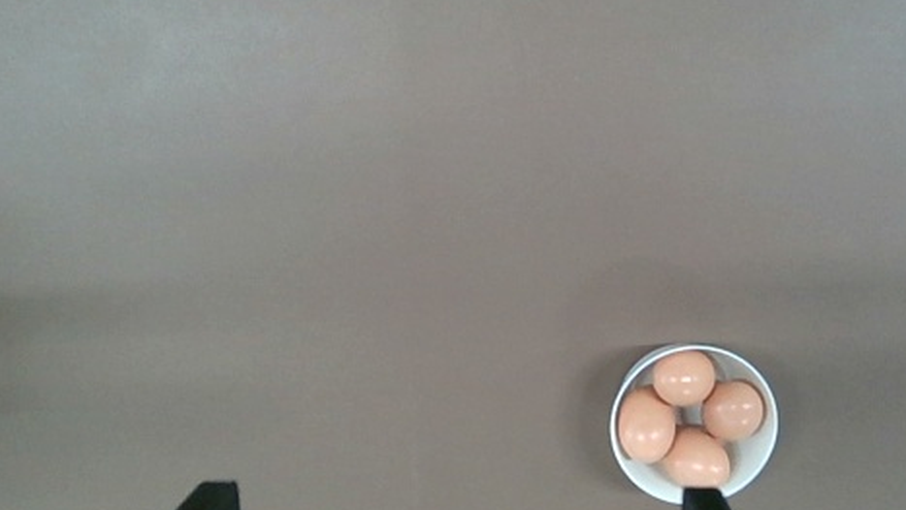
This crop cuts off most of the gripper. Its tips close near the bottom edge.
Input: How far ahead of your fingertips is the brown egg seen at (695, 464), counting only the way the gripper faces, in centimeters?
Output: 34.1 cm.
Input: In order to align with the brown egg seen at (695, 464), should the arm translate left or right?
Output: Right.
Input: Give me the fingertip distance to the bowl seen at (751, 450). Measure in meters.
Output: 0.422 m.
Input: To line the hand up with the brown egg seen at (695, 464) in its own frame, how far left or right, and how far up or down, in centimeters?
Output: 13.8 cm right, then 14.4 cm down.
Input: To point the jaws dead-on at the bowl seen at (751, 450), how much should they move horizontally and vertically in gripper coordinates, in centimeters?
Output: 18.2 cm right, then 14.0 cm down.
